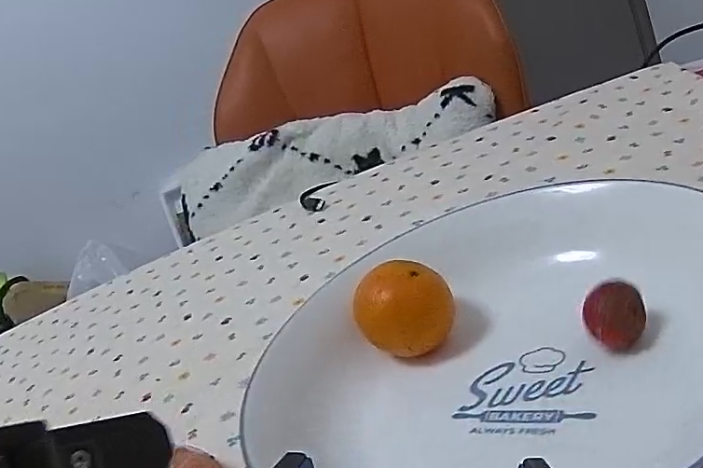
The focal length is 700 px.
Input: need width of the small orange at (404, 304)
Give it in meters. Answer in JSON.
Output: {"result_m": 0.043}
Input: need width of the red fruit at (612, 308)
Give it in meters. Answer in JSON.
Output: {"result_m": 0.026}
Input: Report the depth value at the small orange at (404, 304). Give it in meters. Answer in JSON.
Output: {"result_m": 0.286}
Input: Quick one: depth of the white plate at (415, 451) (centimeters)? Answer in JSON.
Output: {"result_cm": 25.5}
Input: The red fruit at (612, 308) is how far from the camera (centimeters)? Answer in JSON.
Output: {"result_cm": 25.0}
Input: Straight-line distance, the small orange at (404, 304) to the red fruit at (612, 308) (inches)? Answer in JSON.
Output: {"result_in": 3.3}
